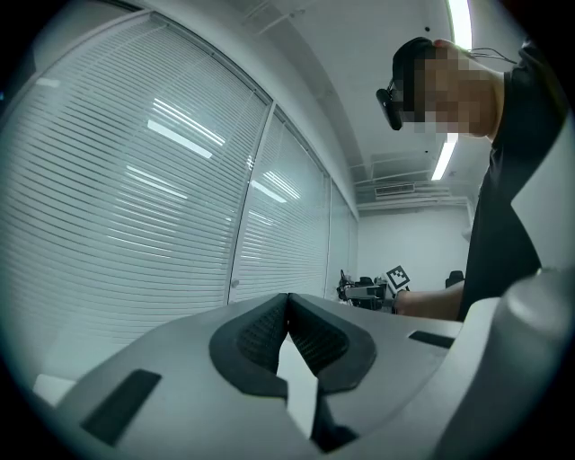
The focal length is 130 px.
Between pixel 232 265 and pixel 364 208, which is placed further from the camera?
pixel 364 208

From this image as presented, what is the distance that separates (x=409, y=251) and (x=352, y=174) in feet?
8.500

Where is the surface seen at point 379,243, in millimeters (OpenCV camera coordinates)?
(2576, 392, 3384)

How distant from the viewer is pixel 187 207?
1.473 feet

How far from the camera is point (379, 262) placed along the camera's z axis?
3269 millimetres

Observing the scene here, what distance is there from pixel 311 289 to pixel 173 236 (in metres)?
1.195

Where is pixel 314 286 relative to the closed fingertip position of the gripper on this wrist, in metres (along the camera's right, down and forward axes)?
(0.255, 0.523, 1.184)

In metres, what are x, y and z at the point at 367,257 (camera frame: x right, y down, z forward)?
(2.247, 0.797, 3.452)

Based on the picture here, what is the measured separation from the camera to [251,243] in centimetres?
70.3

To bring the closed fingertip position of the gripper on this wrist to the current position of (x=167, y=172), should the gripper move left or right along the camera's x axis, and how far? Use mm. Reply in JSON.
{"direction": "left", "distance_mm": 452}

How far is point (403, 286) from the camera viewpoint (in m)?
0.300

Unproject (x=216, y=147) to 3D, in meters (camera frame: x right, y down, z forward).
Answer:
(-0.336, -0.386, 0.544)

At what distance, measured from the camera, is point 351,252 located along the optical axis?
282.2cm

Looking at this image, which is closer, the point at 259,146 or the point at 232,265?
the point at 232,265

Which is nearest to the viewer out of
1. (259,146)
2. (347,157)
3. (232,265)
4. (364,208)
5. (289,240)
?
(232,265)

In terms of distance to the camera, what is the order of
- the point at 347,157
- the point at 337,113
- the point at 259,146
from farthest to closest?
the point at 347,157 → the point at 337,113 → the point at 259,146

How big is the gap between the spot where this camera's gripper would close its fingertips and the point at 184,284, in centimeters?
52.9

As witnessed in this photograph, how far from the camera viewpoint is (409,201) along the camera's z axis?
2.792 metres

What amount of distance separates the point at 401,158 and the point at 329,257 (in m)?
2.940

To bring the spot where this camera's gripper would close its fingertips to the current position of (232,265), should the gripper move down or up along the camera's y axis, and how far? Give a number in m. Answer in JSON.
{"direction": "down", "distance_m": 0.116}

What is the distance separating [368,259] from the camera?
3.428m

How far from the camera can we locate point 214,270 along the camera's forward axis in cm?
52.6

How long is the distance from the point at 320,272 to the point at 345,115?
8.497 feet

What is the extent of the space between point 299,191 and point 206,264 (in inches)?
35.71

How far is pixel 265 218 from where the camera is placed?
801 mm

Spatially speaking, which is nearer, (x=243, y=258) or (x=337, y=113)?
(x=243, y=258)

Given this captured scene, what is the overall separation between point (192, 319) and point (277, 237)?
82.4cm
